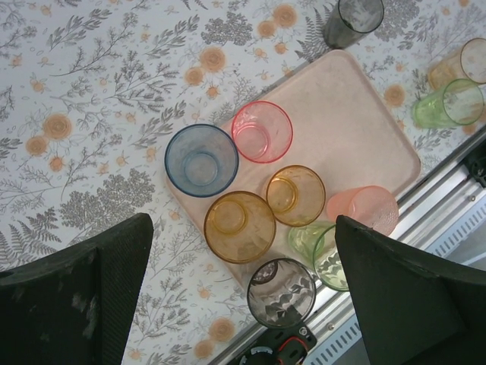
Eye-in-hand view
Input: how far forward must the claw go to be level with the floral cloth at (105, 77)
Answer in a sentence.
Output: The approach depth from the fingertips to the floral cloth is about 0.335m.
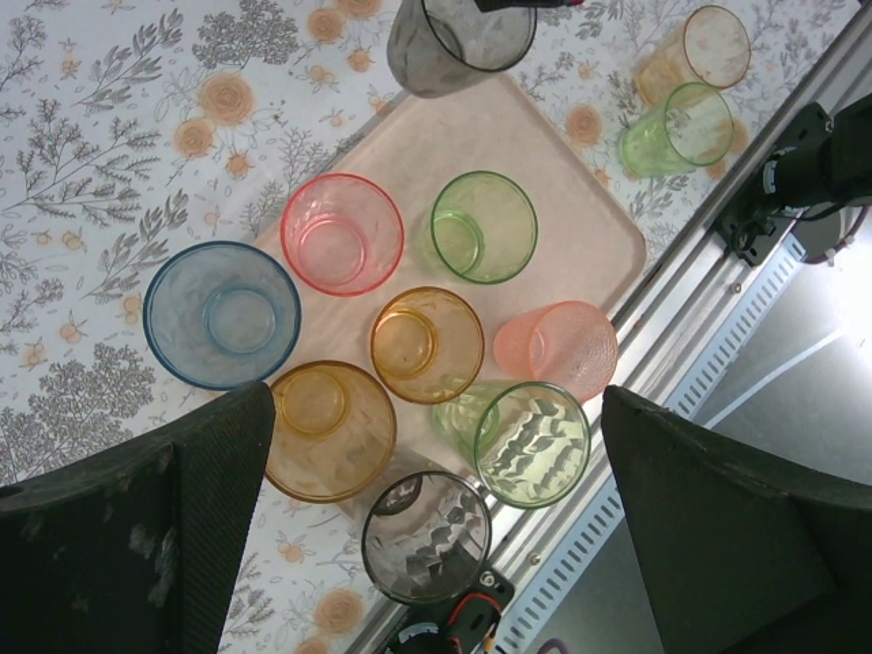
Input: how far forward must the claw go to be level with the tray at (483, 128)
Answer in a sentence.
Output: The approach depth from the fingertips to the tray is about 0.370m.
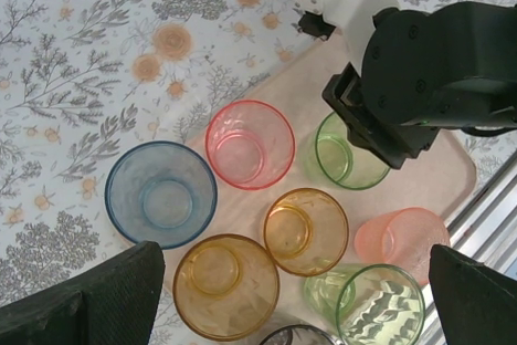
Input: how far forward must the claw go to be level with the floral cloth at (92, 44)
Answer in a sentence.
Output: The approach depth from the fingertips to the floral cloth is about 0.335m.
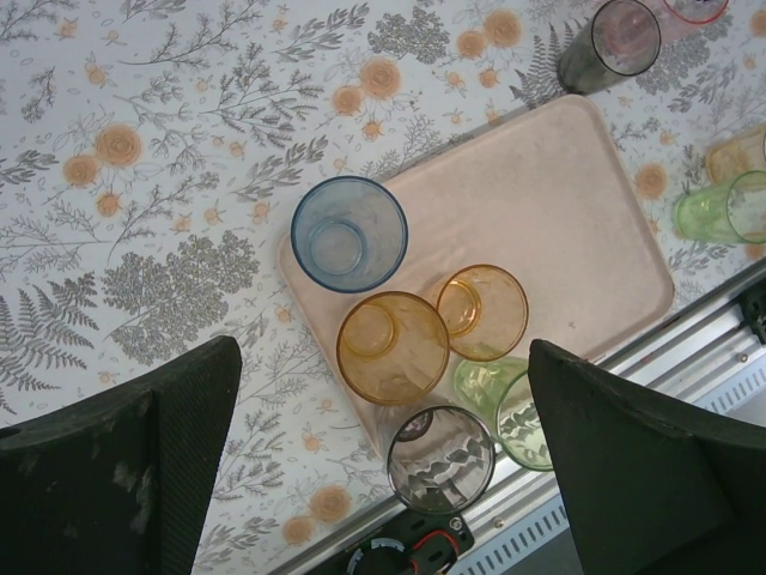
Input: how far forward must the claw go to be level with the pale pink tray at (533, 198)
Answer in a sentence.
Output: The approach depth from the fingertips to the pale pink tray is about 0.319m.
